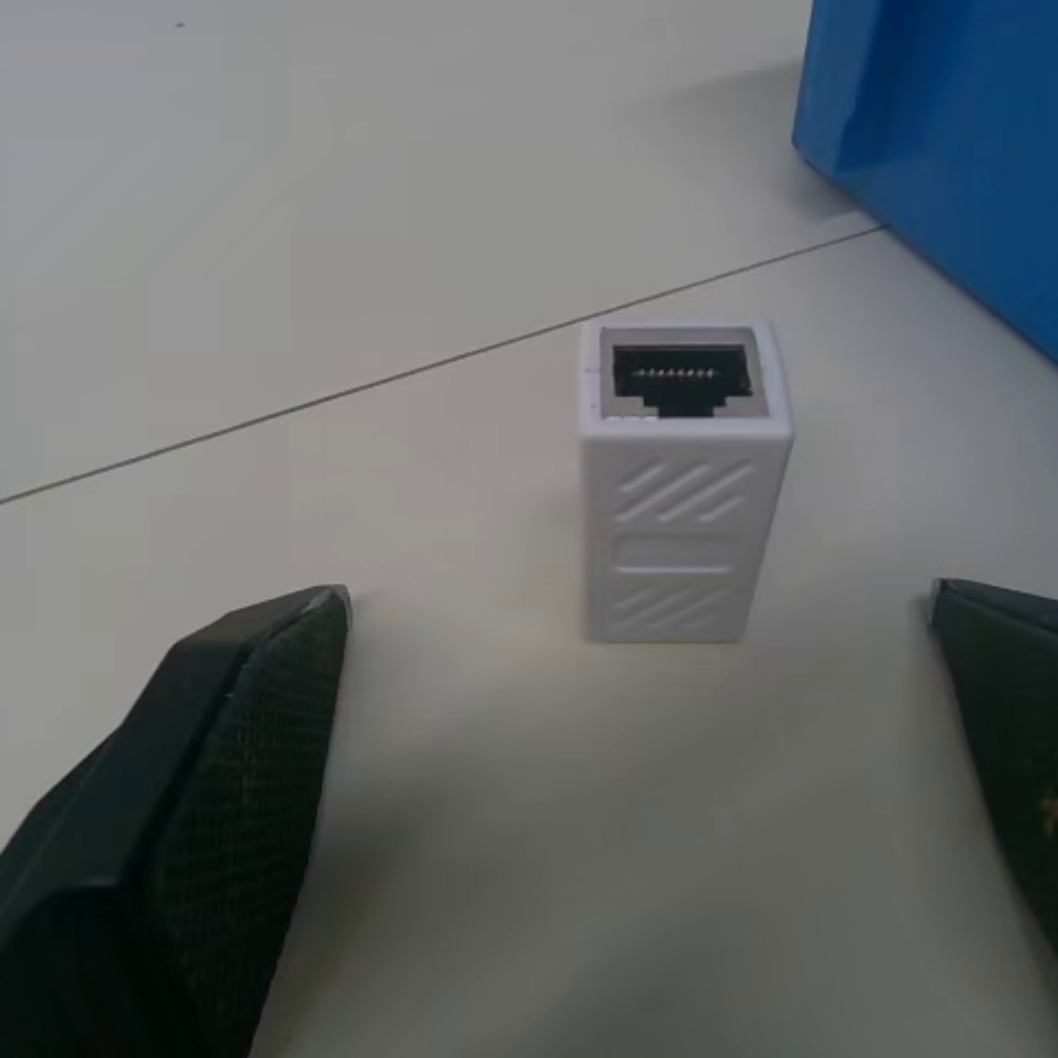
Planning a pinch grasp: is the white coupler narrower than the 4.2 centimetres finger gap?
yes
